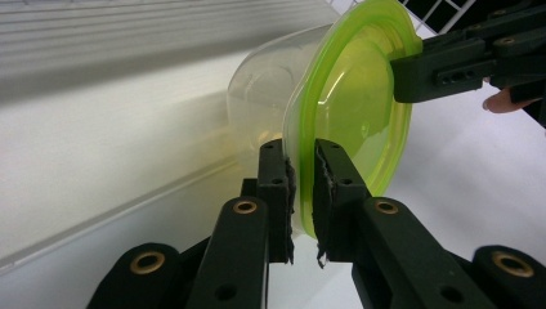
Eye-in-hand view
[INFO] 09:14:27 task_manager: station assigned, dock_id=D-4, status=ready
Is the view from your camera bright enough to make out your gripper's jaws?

Yes, the scene is lit well enough to see the dark jaws clearly.

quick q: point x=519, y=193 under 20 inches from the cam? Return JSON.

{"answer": true}

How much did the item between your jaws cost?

I can't tell its price from a photo.

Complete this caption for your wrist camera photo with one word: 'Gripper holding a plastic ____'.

Container

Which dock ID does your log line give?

Dock D-4

